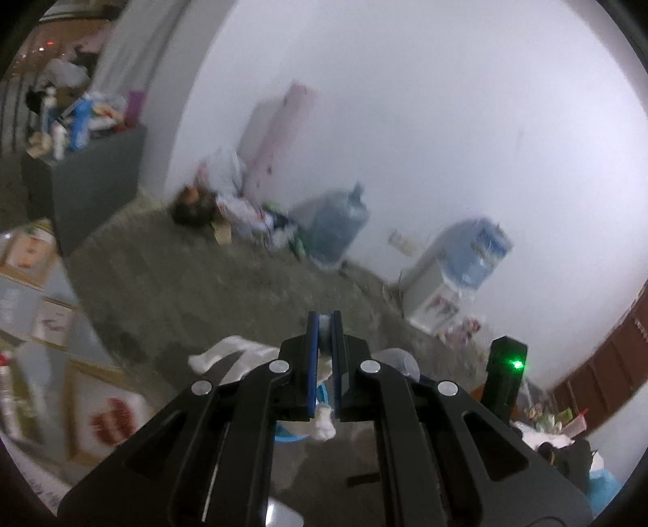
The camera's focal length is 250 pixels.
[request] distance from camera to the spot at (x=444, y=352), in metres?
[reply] ~1.366 m
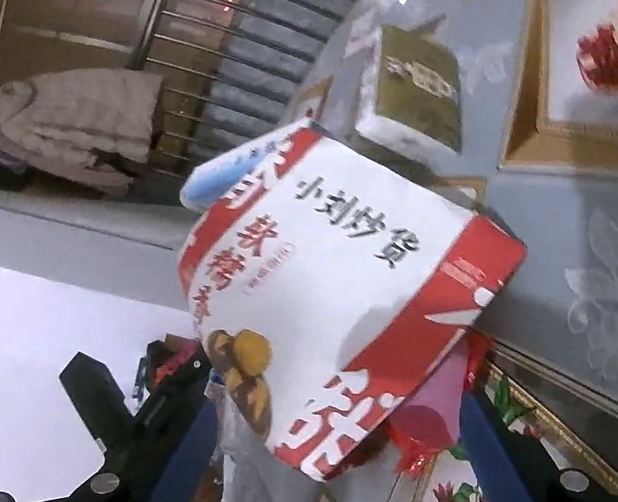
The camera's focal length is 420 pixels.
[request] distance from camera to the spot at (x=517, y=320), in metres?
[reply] ~0.148 m
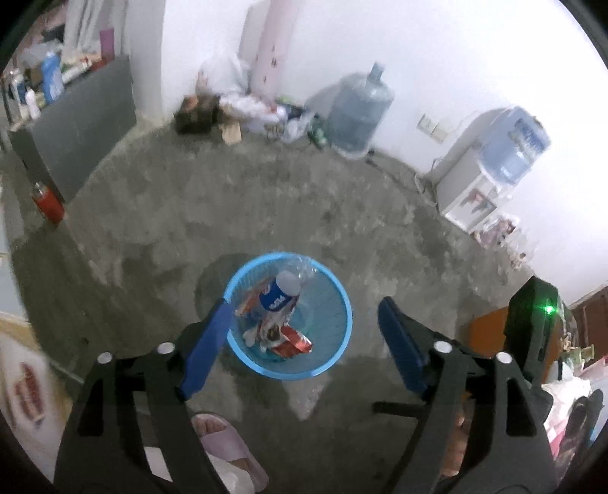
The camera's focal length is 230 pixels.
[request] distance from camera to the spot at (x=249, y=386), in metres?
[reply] ~0.506 m
